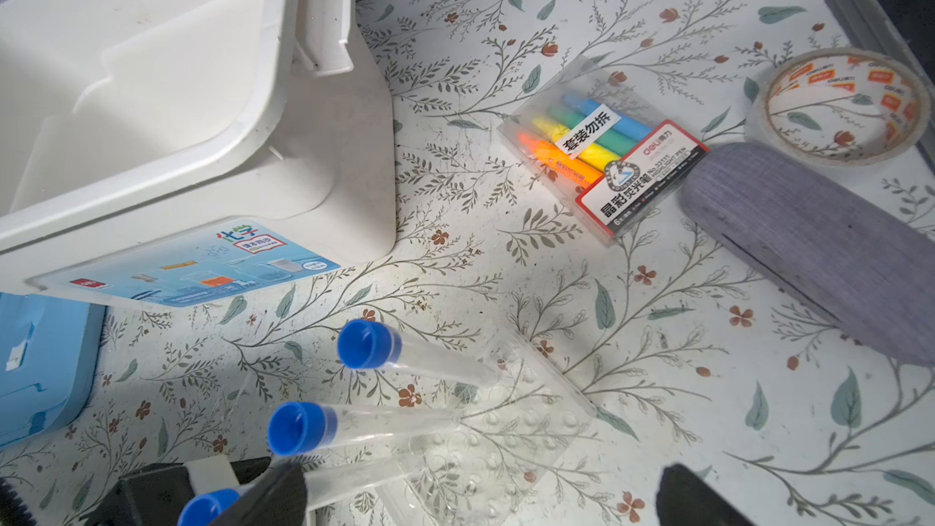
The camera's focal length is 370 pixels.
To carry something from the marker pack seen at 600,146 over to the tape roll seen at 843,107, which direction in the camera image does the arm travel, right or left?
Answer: Right.
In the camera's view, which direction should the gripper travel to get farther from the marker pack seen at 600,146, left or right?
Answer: Left.
